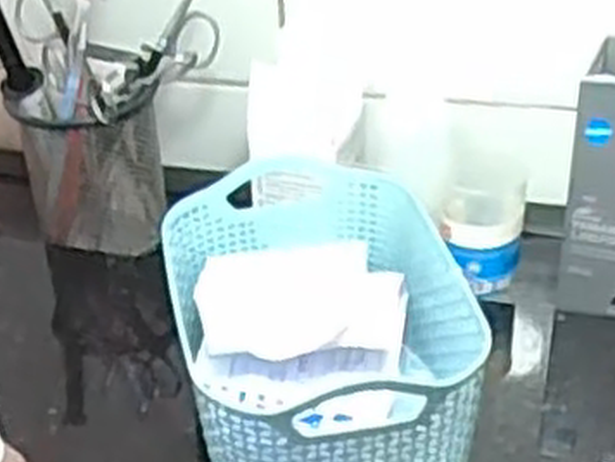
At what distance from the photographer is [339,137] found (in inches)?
25.19

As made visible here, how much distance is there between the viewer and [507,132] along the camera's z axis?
0.608 m

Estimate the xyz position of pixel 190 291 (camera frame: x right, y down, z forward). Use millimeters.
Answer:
(-54, 28, 525)

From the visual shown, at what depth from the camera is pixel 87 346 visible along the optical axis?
28.88 inches

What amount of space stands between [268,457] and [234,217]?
15.7cm

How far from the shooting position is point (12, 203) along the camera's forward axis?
77.2 cm

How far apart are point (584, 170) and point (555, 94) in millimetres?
49

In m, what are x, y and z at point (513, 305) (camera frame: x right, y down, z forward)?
(0.112, 0.041, 0.632)

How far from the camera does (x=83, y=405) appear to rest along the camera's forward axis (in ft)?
2.475

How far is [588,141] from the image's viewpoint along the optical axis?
56.1 centimetres

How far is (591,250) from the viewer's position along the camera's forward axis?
59.1 cm

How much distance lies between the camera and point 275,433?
0.422 metres

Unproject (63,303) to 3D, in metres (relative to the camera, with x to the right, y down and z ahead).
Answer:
(-0.156, 0.046, 0.721)

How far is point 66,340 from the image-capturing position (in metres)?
0.732
